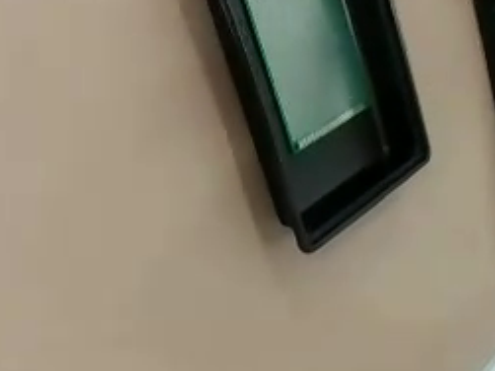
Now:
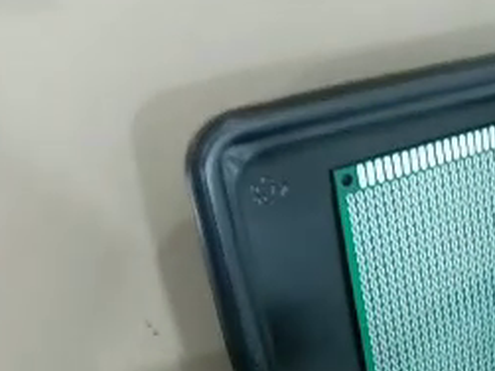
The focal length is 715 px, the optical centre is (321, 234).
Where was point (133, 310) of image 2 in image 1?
[175, 25]
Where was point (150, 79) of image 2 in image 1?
out of view
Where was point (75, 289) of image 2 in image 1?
[155, 16]
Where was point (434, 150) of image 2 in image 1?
out of view
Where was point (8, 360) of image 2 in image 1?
[135, 46]
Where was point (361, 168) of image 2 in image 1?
out of view
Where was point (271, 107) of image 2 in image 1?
out of view
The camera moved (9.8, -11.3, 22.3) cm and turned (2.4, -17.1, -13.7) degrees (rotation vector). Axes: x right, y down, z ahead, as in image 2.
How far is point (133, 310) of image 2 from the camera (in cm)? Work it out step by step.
In image 1: (175, 25)
Lens distortion: too large to triangulate
Depth by eye ≈ 14.6 cm
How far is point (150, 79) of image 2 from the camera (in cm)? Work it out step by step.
In image 1: out of view, so can't triangulate
Depth by eye ≈ 13.8 cm
